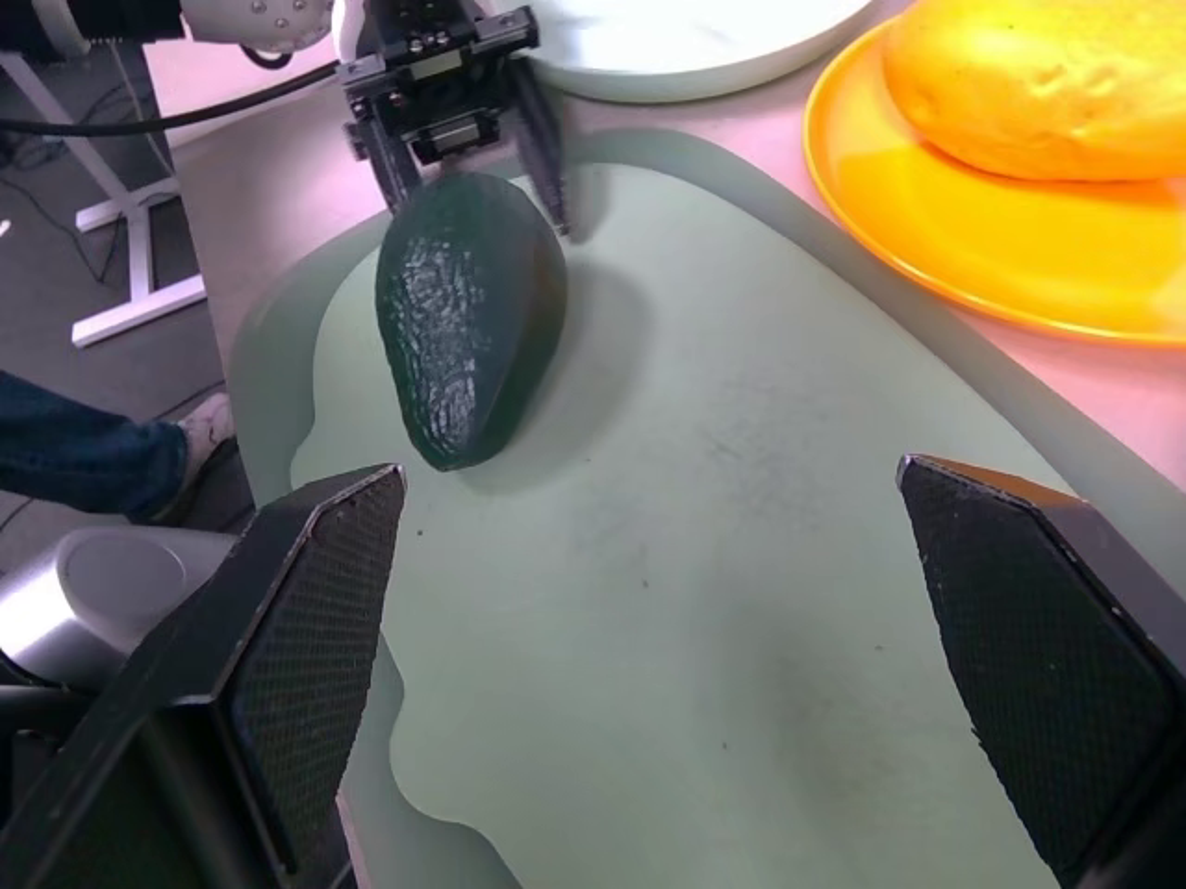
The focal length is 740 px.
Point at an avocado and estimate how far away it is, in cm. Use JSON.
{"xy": [471, 282], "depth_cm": 20.8}
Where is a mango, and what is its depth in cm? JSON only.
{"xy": [1064, 91], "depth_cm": 21.1}
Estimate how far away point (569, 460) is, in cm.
21.8
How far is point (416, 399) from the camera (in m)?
0.200
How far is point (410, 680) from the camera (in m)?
0.186
